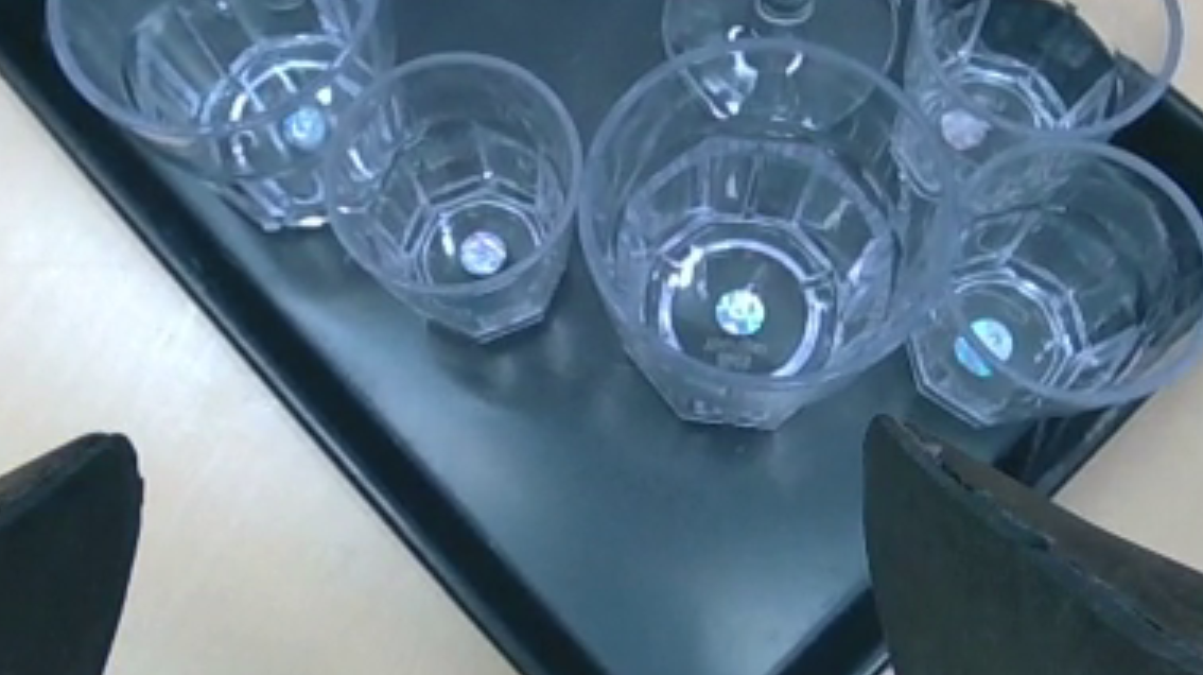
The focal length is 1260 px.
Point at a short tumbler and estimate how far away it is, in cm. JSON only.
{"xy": [765, 237], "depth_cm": 36.7}
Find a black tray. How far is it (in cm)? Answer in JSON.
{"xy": [666, 571], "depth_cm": 34.1}
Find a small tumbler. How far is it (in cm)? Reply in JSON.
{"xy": [453, 170], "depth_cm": 37.6}
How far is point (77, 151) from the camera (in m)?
0.369
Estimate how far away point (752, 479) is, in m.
0.347
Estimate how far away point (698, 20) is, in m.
0.390
